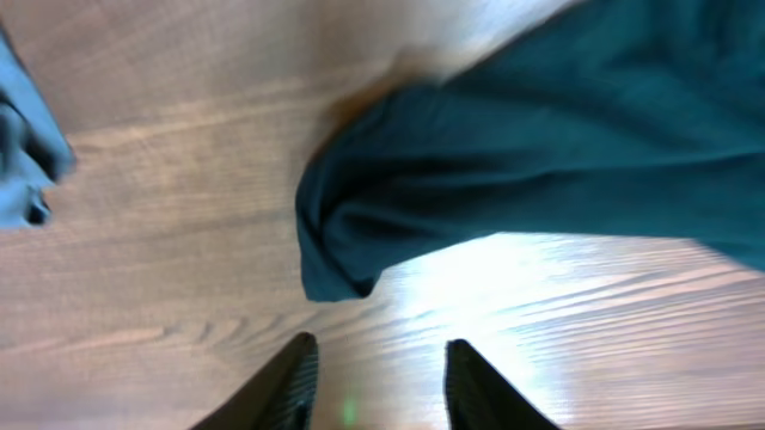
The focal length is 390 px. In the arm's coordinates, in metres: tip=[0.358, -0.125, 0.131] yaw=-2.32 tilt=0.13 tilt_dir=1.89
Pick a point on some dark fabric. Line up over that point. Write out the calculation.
Dark fabric: at (593, 136)
Spot straight below the gripper: (398, 145)
Error right in the picture ≈ 0.099 m
Error up in the picture ≈ 0.009 m
Picture right, in the arm's axes = (cos(yaw), sin(yaw)) = (cos(-2.32), sin(-2.32)) = (-0.681, -0.732)
Picture up, in the arm's axes = (-sin(yaw), cos(yaw)) = (0.732, -0.681)
Move = error right × picture right + error up × picture up = 0.099 × (-0.681, -0.732) + 0.009 × (0.732, -0.681) = (-0.061, -0.079) m
Goal = tip + move = (0.358, -0.125) + (-0.061, -0.079) = (0.297, -0.204) m
Distance to move = √((-0.061)² + (-0.079)²) = 0.100 m
Lined up before moving (within 0.02 m)? 0.100 ≥ 0.02, so no
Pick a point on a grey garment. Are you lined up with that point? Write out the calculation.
Grey garment: at (36, 153)
Spot straight below the gripper: (398, 145)
Error right in the picture ≈ -0.204 m
Error up in the picture ≈ -0.010 m
Picture right, in the arm's axes = (cos(yaw), sin(yaw)) = (cos(-2.32), sin(-2.32)) = (-0.681, -0.732)
Picture up, in the arm's axes = (-sin(yaw), cos(yaw)) = (0.732, -0.681)
Move = error right × picture right + error up × picture up = -0.204 × (-0.681, -0.732) + (-0.010) × (0.732, -0.681) = (0.132, 0.156) m
Goal = tip + move = (0.358, -0.125) + (0.132, 0.156) = (0.490, 0.031) m
Distance to move = √(0.132² + 0.156²) = 0.204 m
Lined up (within 0.02 m)? 0.204 ≥ 0.02, so no
